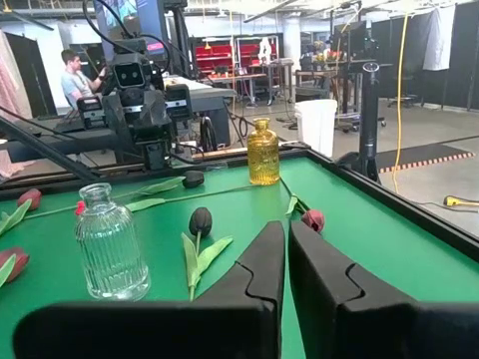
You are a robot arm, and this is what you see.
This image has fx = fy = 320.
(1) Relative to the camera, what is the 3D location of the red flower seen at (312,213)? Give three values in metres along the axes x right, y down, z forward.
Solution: (0.076, 0.043, 0.434)
